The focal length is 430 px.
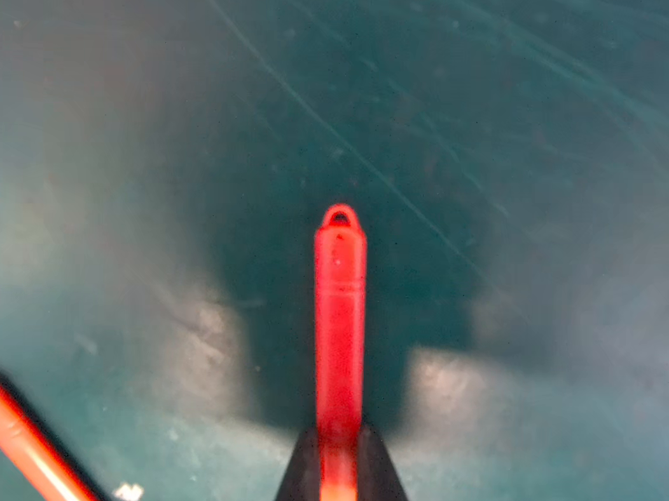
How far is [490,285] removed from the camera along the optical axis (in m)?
0.084

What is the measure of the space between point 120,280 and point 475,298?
0.230ft

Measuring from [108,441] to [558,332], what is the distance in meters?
0.100

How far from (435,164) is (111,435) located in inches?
3.54

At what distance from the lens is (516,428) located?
9.6 centimetres

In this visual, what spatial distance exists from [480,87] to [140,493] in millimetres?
112

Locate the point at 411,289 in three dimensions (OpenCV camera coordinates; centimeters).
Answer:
(1.5, 0.7, 8.4)

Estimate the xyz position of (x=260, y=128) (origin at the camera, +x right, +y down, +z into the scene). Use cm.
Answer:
(-1.3, -2.0, 7.3)

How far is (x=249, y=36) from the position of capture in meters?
0.068

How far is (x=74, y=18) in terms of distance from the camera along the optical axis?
6.7cm

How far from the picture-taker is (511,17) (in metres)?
0.066

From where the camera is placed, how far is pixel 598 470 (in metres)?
0.100

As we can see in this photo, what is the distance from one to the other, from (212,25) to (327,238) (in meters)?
0.039

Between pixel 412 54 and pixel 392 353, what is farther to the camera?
pixel 392 353

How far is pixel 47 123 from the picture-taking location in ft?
0.241

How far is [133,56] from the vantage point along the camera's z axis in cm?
6.9

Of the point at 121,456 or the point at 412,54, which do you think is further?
the point at 121,456

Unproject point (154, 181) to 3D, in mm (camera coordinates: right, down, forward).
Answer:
(-33, -12, 77)

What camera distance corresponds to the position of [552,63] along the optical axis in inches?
2.69

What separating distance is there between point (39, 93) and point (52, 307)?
4.0cm
